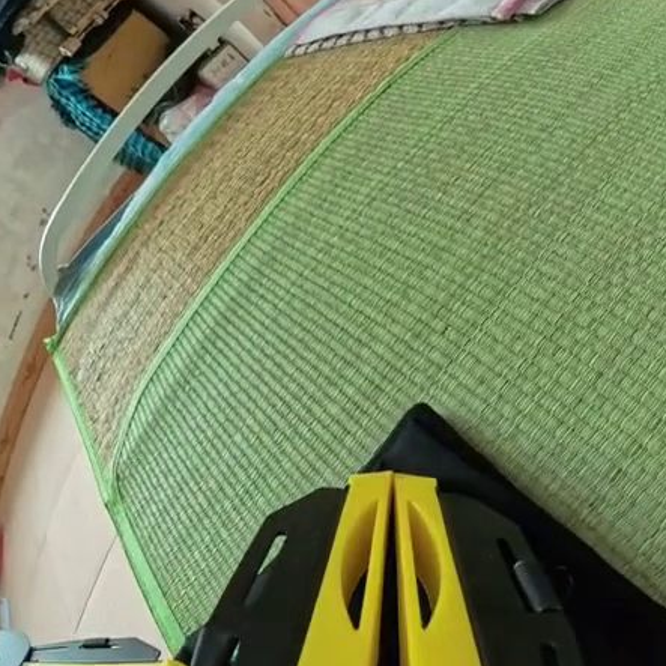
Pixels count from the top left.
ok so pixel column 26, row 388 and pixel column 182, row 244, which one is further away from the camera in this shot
Pixel column 26, row 388
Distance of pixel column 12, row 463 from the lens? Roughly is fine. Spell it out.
Three hundred sixty-four centimetres
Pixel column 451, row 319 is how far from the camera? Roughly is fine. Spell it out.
Forty-four centimetres
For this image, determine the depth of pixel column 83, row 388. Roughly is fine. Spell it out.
Eighty-eight centimetres
